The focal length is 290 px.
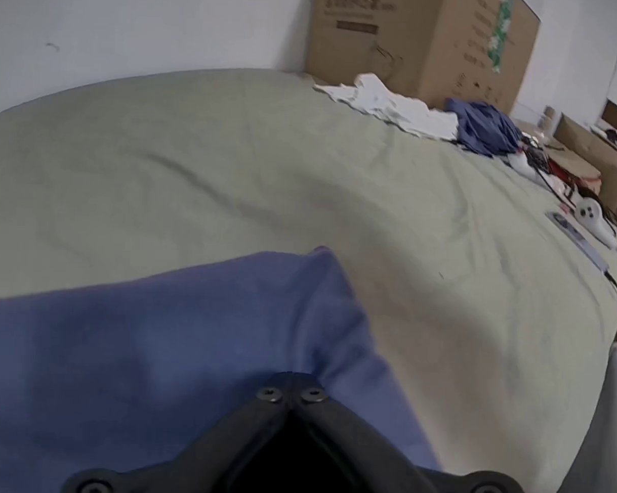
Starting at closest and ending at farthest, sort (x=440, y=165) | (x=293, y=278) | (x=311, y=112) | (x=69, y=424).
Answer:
1. (x=69, y=424)
2. (x=293, y=278)
3. (x=440, y=165)
4. (x=311, y=112)

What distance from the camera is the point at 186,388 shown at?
0.390 ft

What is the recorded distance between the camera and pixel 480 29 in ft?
1.683

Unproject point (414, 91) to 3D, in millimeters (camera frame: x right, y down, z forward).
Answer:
(260, -375, 605)

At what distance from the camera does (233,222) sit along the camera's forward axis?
231 millimetres

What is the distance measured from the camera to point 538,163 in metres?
0.605

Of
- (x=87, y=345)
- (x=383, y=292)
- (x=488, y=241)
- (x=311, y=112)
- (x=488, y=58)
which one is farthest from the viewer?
(x=488, y=58)

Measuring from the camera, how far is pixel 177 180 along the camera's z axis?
26.8cm

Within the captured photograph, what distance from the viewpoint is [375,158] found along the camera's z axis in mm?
388

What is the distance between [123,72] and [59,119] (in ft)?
1.543

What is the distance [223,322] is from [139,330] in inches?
1.82

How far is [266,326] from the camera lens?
0.489 ft

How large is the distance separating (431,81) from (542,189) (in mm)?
360

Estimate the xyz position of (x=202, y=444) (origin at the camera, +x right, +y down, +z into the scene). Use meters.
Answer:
(-0.027, 0.052, 0.060)

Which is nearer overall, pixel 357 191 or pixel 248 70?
pixel 357 191

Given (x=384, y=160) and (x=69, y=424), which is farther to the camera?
(x=384, y=160)

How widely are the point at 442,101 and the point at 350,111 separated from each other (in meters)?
0.277

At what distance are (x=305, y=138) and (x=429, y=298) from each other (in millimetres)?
292

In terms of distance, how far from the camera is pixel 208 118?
0.422 meters

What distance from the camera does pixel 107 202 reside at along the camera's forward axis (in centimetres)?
22.5

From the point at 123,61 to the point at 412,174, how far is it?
96.3cm

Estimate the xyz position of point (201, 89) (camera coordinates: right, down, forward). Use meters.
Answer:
(-0.248, -0.372, 0.581)

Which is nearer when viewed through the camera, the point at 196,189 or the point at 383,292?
the point at 383,292
